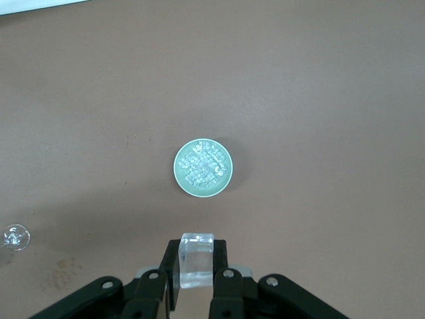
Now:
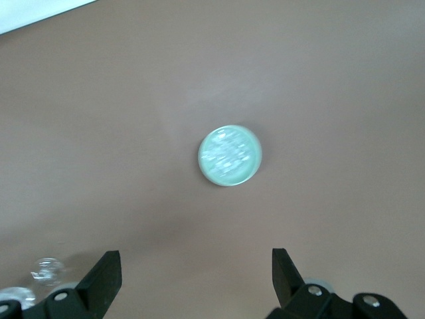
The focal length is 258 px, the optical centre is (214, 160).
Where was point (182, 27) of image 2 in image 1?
[185, 36]
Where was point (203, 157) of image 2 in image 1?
[179, 163]
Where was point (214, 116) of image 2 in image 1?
[199, 127]
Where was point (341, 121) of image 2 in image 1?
[324, 158]
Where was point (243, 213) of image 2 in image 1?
[207, 226]
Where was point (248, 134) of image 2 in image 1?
[225, 151]
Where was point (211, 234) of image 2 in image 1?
[173, 238]
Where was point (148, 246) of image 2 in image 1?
[111, 235]
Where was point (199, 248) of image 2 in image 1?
[159, 249]
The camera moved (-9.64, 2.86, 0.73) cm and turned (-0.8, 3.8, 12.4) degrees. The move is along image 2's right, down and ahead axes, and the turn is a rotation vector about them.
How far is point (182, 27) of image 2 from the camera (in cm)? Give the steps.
In image 1: (185, 36)
Lens distortion: small
Without the rotation = (185, 36) rotated by (0.8, -3.8, -12.4) degrees = (140, 41)
Parallax in x = 140 - 182 = -42 px
Pixels from centre = 140 - 214 = -74 px
Depth = (focal length * move right - pixels from centre * move ahead) / parallax = (258 * (-9.64) - (-74) * 0.73) / (-42) = (-2487.12 - (-54.02)) / (-42) = -2433.1 / (-42) = 57.9 cm
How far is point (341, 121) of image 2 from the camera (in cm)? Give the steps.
In image 1: (324, 158)
Lens distortion: small
Without the rotation = (324, 158) rotated by (0.8, -3.8, -12.4) degrees = (301, 133)
Parallax in x = 301 - 341 = -40 px
Pixels from centre = 301 - 214 = 87 px
Depth = (focal length * move right - pixels from centre * move ahead) / parallax = (258 * (-9.64) - 87 * 0.73) / (-40) = (-2487.12 - 63.51) / (-40) = -2550.63 / (-40) = 63.8 cm
